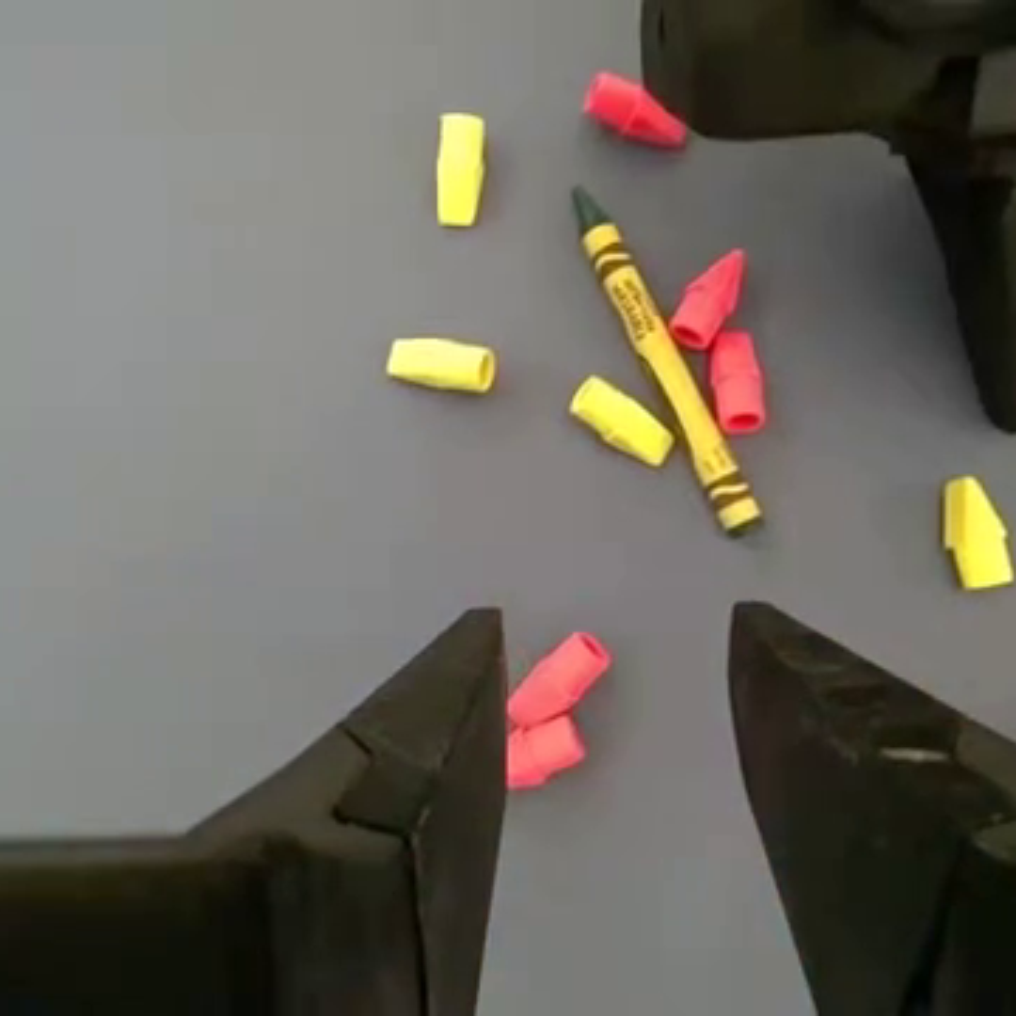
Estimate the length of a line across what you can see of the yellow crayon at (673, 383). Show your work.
True span: about 9.0 cm
Edges: (576, 189), (746, 530)
Apparent span = sqrt((746 - 576)^2 + (530 - 189)^2) = 381 px
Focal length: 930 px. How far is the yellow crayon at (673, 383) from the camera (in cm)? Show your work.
Depth = focal length * true span / apparent span = 930 * 9.0 / 381 = 22.0 cm
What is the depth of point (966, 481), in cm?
20.8
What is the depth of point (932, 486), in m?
0.21
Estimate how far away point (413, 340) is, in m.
0.22
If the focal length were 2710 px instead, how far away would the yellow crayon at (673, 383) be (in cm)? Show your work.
Depth = focal length * true span / apparent span = 2710 * 9.0 / 381 = 64.0 cm
